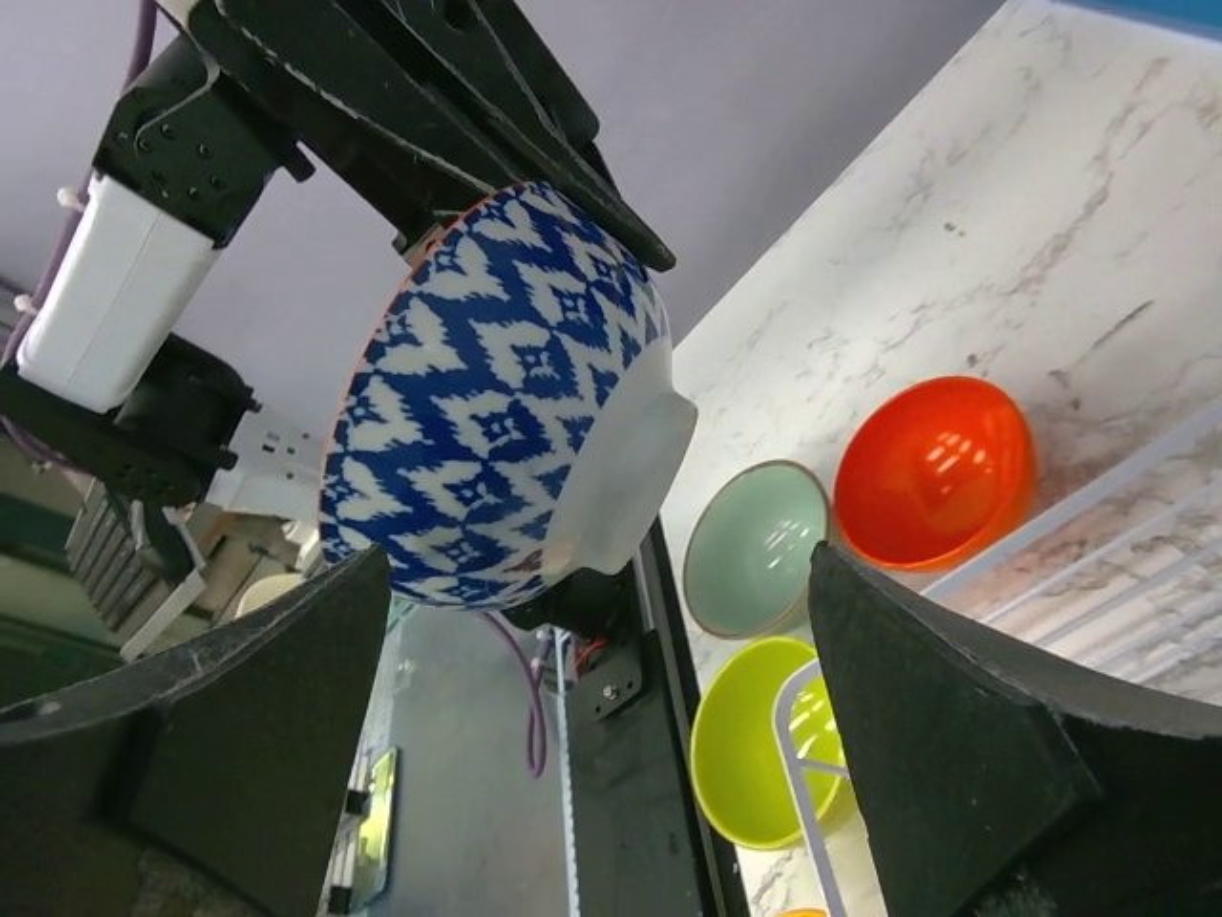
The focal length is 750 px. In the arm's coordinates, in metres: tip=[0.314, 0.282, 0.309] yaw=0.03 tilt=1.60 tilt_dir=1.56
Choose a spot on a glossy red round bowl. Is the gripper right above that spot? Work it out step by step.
Glossy red round bowl: pixel (936, 482)
Where the gripper would land: (1163, 849)
Offset right in the picture ≈ -0.018 m
Offset up in the picture ≈ 0.192 m
Picture right, in the arm's axes = (cos(yaw), sin(yaw)) = (cos(0.03), sin(0.03)) = (1.000, 0.030)
Picture up, in the arm's axes = (-sin(yaw), cos(yaw)) = (-0.030, 1.000)
Move = offset right × picture right + offset up × picture up = -0.018 × (1.000, 0.030) + 0.192 × (-0.030, 1.000) = (-0.024, 0.191) m
Goal = tip + move = (0.314, 0.282) + (-0.024, 0.191) = (0.290, 0.473) m
Length of the move = √((-0.024)² + 0.191²) = 0.193 m
Lined up (within 0.02 m)? 0.193 ≥ 0.02, so no
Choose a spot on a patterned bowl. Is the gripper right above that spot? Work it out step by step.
Patterned bowl: pixel (510, 438)
Where the gripper would land: (1163, 849)
Offset right in the picture ≈ 0.002 m
Offset up in the picture ≈ 0.019 m
Picture right, in the arm's axes = (cos(yaw), sin(yaw)) = (cos(0.03), sin(0.03)) = (1.000, 0.030)
Picture up, in the arm's axes = (-sin(yaw), cos(yaw)) = (-0.030, 1.000)
Move = offset right × picture right + offset up × picture up = 0.002 × (1.000, 0.030) + 0.019 × (-0.030, 1.000) = (0.001, 0.019) m
Goal = tip + move = (0.314, 0.282) + (0.001, 0.019) = (0.315, 0.301) m
Length of the move = √(0.001² + 0.019²) = 0.019 m
Lined up (within 0.02 m)? 0.019 < 0.02, so yes
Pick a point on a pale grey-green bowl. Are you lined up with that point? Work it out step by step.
Pale grey-green bowl: pixel (760, 526)
Where the gripper would land: (1163, 849)
Offset right in the picture ≈ -0.137 m
Offset up in the picture ≈ 0.229 m
Picture right, in the arm's axes = (cos(yaw), sin(yaw)) = (cos(0.03), sin(0.03)) = (1.000, 0.030)
Picture up, in the arm's axes = (-sin(yaw), cos(yaw)) = (-0.030, 1.000)
Move = offset right × picture right + offset up × picture up = -0.137 × (1.000, 0.030) + 0.229 × (-0.030, 1.000) = (-0.144, 0.225) m
Goal = tip + move = (0.314, 0.282) + (-0.144, 0.225) = (0.170, 0.507) m
Length of the move = √((-0.144)² + 0.225²) = 0.267 m
Lined up (within 0.02 m)? 0.267 ≥ 0.02, so no
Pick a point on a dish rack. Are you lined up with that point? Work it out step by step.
Dish rack: pixel (1131, 610)
Where the gripper would land: (1163, 849)
Offset right in the picture ≈ 0.033 m (measured in the arm's xy plane; from this camera angle, the point appears left of the landing spot)
Offset up in the picture ≈ 0.094 m
Picture right, in the arm's axes = (cos(yaw), sin(yaw)) = (cos(0.03), sin(0.03)) = (1.000, 0.030)
Picture up, in the arm's axes = (-sin(yaw), cos(yaw)) = (-0.030, 1.000)
Move = offset right × picture right + offset up × picture up = 0.033 × (1.000, 0.030) + 0.094 × (-0.030, 1.000) = (0.030, 0.095) m
Goal = tip + move = (0.314, 0.282) + (0.030, 0.095) = (0.344, 0.377) m
Length of the move = √(0.030² + 0.095²) = 0.100 m
Lined up (within 0.02 m)? 0.100 ≥ 0.02, so no
